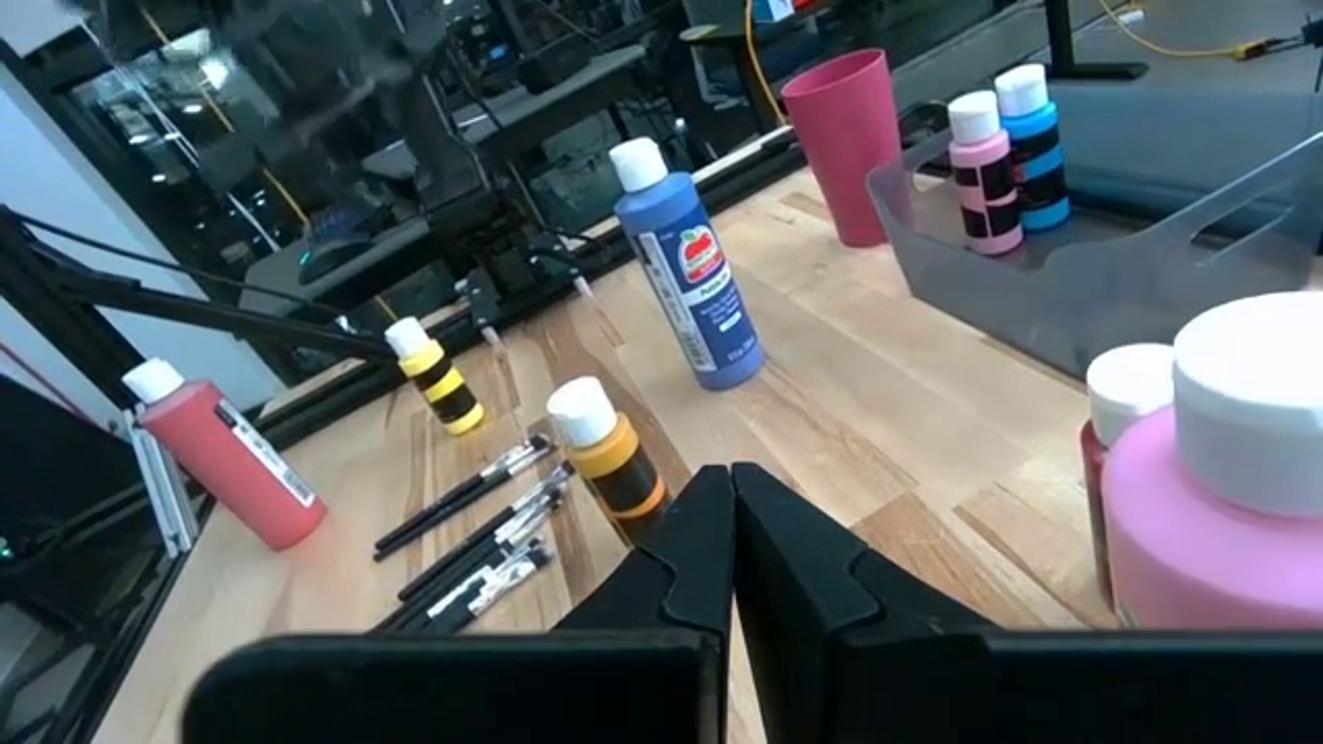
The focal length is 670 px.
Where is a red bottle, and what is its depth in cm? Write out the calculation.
Pixel: (224, 455)
Endpoints: (141, 365), (304, 538)
Size in the image = sqrt((304 - 141)^2 + (538 - 365)^2) = 238 px
Real size ≈ 16.6 cm
Depth = focal length * real size / size in the image = 670 * 16.6 / 238 = 46.7 cm
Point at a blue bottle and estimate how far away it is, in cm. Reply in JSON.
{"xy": [689, 263], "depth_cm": 40.1}
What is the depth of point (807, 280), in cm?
52.9
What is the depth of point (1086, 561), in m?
0.254
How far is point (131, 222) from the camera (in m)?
2.995
